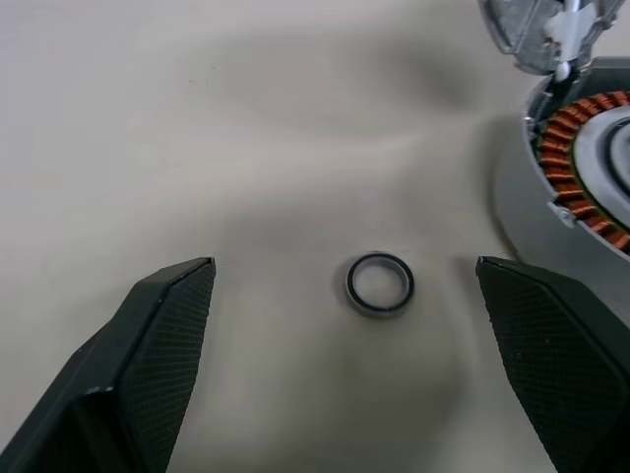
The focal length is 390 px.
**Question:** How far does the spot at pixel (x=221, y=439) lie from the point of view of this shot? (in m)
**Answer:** Its depth is about 0.089 m.

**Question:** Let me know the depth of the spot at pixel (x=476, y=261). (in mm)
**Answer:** I'd estimate 104 mm.

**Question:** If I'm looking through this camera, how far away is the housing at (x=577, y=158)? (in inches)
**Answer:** 4.3 in or so.

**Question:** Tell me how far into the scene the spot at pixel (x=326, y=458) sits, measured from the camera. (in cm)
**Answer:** It's roughly 8.8 cm from the lens.

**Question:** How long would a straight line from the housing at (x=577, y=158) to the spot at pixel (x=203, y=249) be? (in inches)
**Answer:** That's roughly 4.4 in.

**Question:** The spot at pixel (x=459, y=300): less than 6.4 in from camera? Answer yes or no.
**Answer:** yes

